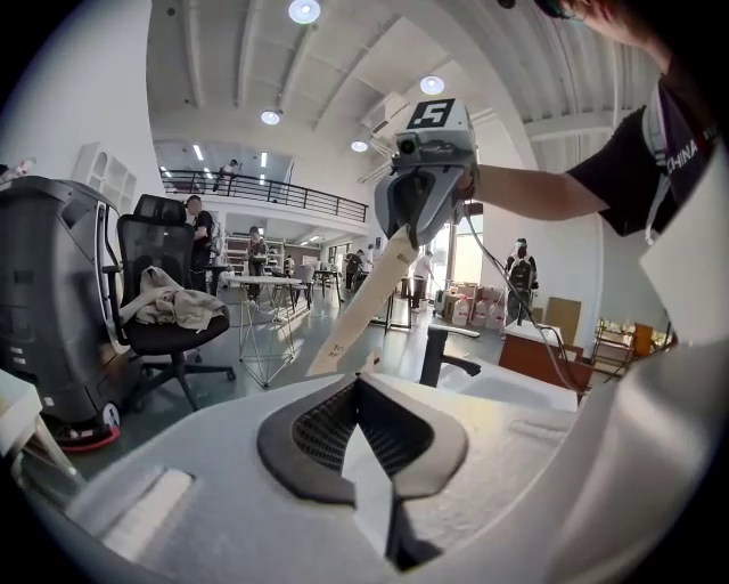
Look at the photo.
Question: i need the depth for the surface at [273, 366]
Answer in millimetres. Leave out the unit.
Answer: 1187

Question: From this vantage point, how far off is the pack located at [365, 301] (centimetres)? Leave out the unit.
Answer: 16.4

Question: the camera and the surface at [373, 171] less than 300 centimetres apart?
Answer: No

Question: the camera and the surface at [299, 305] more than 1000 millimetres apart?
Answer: Yes

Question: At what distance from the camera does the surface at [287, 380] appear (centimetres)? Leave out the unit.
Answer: 105.9

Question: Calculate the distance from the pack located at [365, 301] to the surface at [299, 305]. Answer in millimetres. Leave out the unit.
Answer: 3379

